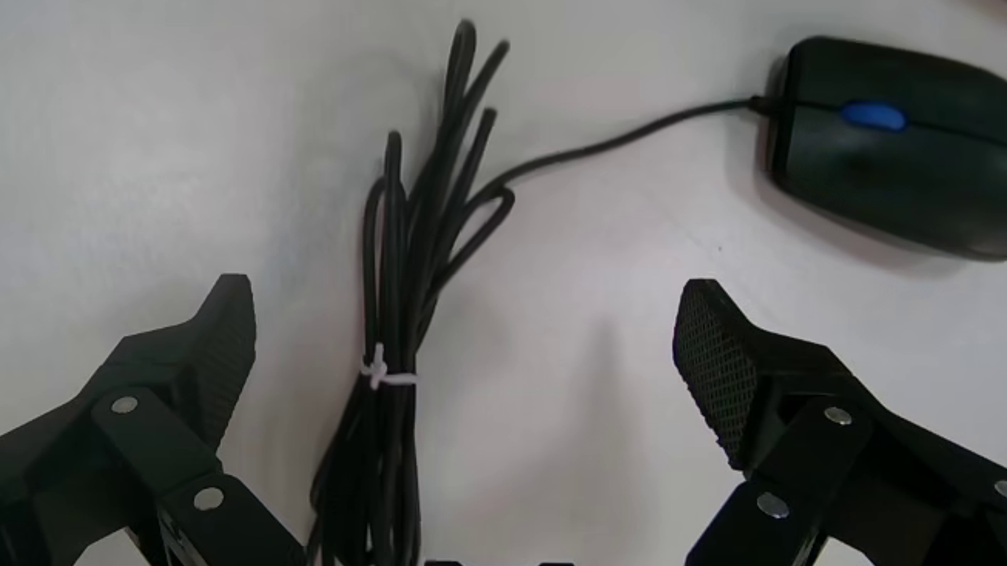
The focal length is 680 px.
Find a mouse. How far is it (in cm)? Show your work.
Position in the image: (912, 142)
Edges: (888, 234), (943, 59)
Apparent size = √((943 - 888)² + (234 - 59)²) = 183 px
Real size ≈ 5.9 cm
Distance = focal length × real size / apparent size = 680 × 5.9 / 183 = 21.9 cm
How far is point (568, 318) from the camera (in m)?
0.198
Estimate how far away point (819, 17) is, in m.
0.225
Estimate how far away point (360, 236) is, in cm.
18.4
